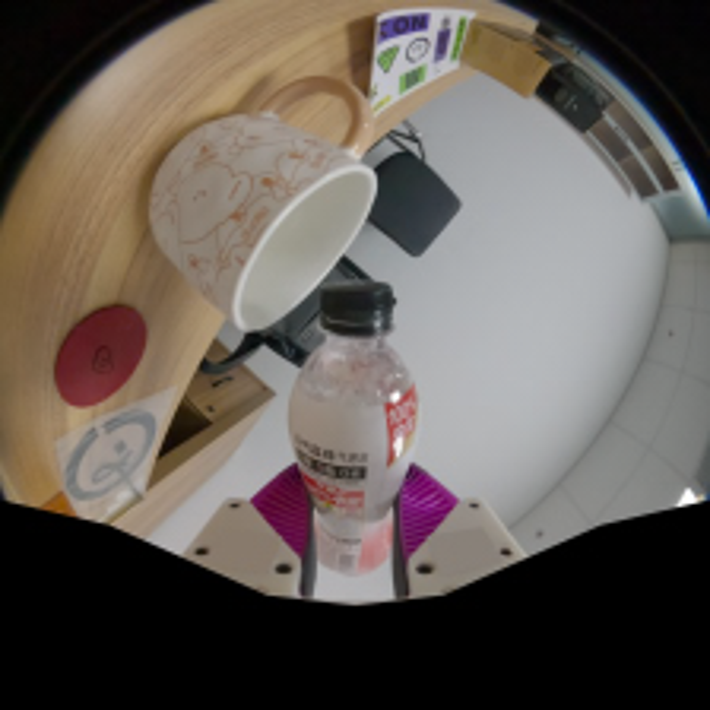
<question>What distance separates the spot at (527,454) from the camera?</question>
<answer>Somewhere near 1.43 m.</answer>
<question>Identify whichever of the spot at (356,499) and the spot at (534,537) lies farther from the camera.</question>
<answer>Probably the spot at (534,537).</answer>
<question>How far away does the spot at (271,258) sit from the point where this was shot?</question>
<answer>Roughly 0.15 m.</answer>
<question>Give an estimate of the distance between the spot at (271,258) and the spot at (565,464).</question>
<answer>2.19 m or so.</answer>
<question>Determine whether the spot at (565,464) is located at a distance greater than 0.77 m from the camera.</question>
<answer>yes</answer>
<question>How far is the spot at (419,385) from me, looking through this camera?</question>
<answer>Depth: 1.40 m.</answer>
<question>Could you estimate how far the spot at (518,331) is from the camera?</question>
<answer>1.31 m.</answer>
